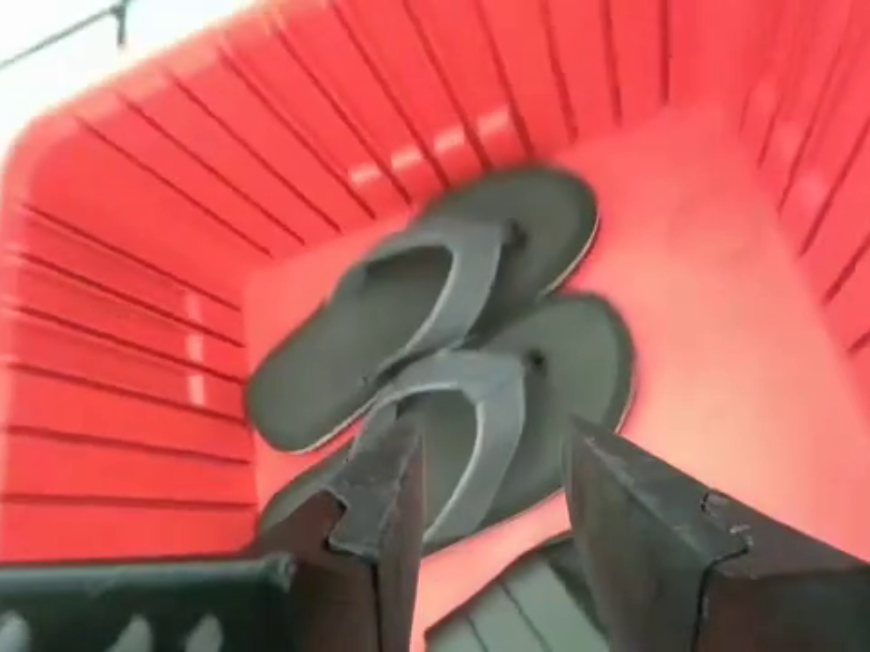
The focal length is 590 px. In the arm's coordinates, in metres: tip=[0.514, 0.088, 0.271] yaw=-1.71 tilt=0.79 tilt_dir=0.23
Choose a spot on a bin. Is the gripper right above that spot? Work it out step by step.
Bin: pixel (783, 129)
Where the gripper would land: (614, 519)
Gap right in the picture ~ 0.113 m
Gap up in the picture ~ 0.189 m
Picture right, in the arm's axes = (cos(yaw), sin(yaw)) = (cos(-1.71), sin(-1.71)) = (-0.139, -0.990)
Picture up, in the arm's axes = (-sin(yaw), cos(yaw)) = (0.990, -0.139)
Move = gap right * picture right + gap up * picture up = 0.113 * (-0.139, -0.990) + 0.189 * (0.990, -0.139) = (0.171, -0.138) m
New position = tip + move = (0.514, 0.088) + (0.171, -0.138) = (0.685, -0.050) m
Length of the move = sqrt(0.171**2 + (-0.138)**2) = 0.220 m
Lined up (within 0.02 m)? 0.220 >= 0.02, so no
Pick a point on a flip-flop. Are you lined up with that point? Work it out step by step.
Flip-flop: pixel (493, 245)
Where the gripper would land: (614, 519)
Gap right in the picture ~ -0.050 m
Gap up in the picture ~ 0.159 m
Picture right, in the arm's axes = (cos(yaw), sin(yaw)) = (cos(-1.71), sin(-1.71)) = (-0.139, -0.990)
Picture up, in the arm's axes = (-sin(yaw), cos(yaw)) = (0.990, -0.139)
Move = gap right * picture right + gap up * picture up = -0.050 * (-0.139, -0.990) + 0.159 * (0.990, -0.139) = (0.164, 0.027) m
New position = tip + move = (0.514, 0.088) + (0.164, 0.027) = (0.678, 0.115) m
Length of the move = sqrt(0.164**2 + 0.027**2) = 0.166 m
Lined up (within 0.02 m)? 0.166 >= 0.02, so no
